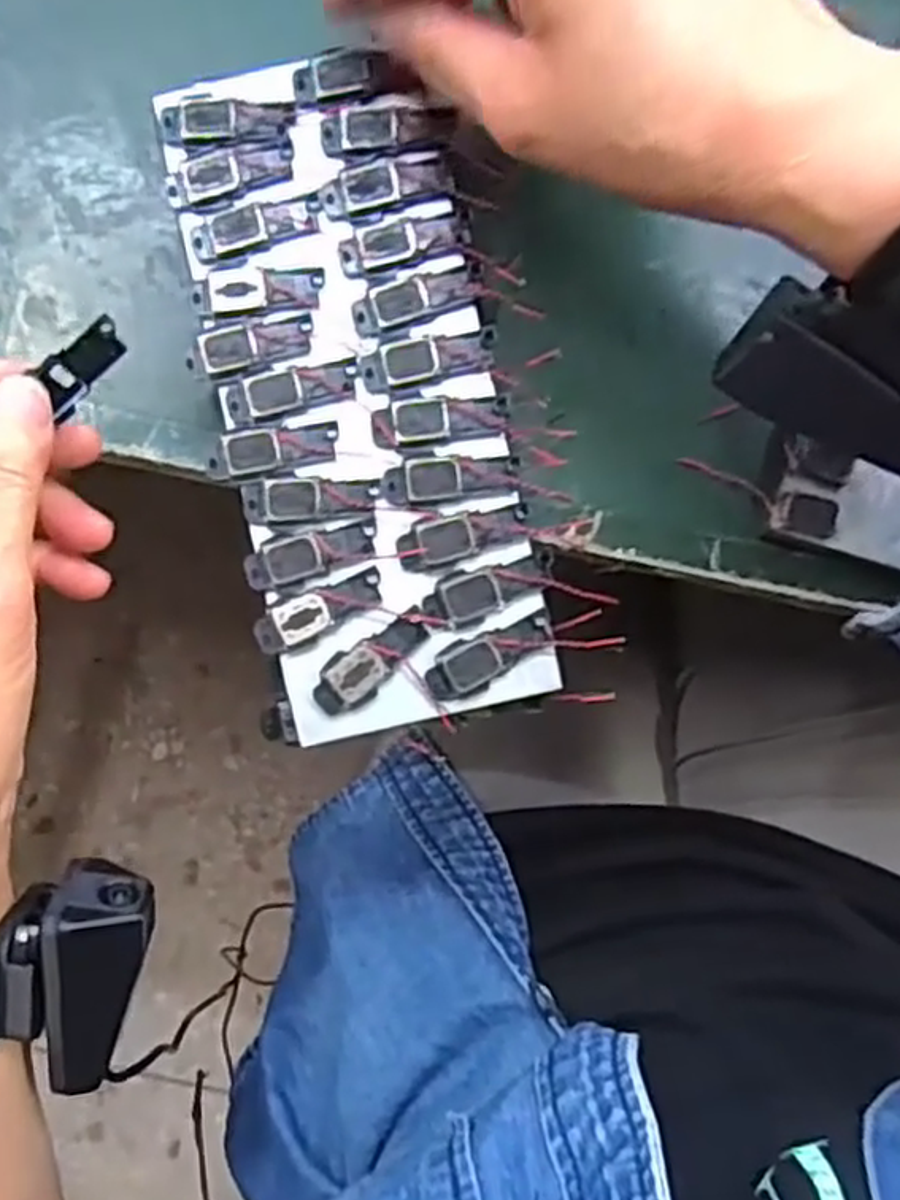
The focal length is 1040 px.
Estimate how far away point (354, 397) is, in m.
0.30
